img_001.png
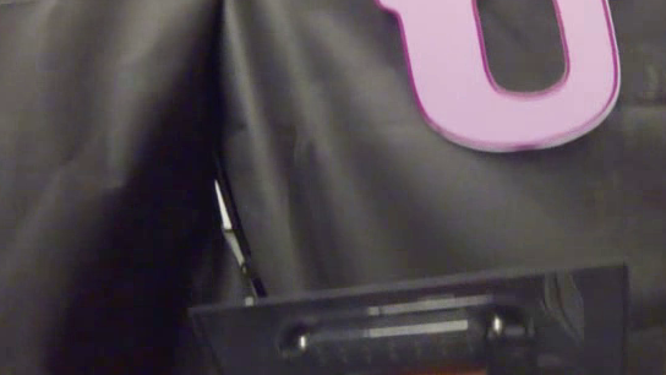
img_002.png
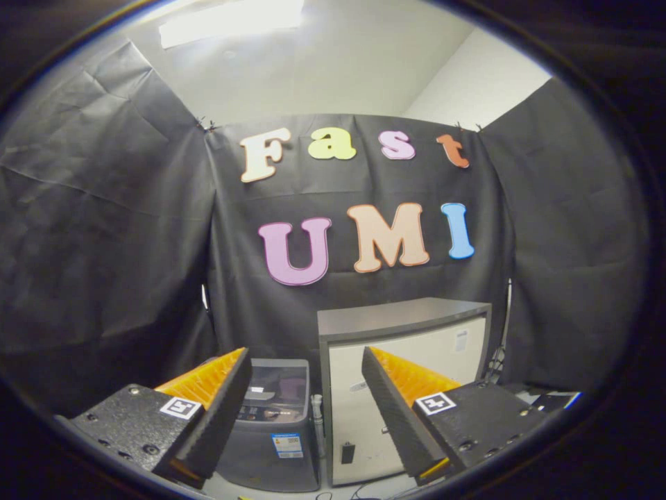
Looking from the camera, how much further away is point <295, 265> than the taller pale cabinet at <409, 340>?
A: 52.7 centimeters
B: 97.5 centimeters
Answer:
A
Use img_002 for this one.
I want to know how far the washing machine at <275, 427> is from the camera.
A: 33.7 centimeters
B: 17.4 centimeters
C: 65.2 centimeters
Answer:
A
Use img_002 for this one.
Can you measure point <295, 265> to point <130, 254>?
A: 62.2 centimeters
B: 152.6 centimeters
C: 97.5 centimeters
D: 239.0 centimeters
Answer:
A
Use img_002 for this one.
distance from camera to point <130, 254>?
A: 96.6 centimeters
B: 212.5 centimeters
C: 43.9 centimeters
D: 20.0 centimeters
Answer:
C
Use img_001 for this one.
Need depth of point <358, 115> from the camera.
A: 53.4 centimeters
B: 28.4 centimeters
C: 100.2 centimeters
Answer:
A
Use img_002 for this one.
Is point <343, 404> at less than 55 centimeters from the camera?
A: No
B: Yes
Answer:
B
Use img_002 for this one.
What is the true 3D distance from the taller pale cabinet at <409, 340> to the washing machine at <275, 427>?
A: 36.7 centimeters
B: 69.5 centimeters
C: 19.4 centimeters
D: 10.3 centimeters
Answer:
A
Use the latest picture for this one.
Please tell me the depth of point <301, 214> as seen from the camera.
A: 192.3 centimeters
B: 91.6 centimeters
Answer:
B
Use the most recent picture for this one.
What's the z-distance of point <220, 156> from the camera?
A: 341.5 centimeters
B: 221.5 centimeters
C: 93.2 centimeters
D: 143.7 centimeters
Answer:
C
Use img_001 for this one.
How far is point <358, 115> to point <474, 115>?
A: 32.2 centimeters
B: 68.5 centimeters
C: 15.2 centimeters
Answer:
C
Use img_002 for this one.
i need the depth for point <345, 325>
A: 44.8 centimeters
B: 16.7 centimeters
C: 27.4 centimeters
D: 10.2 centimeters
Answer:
A
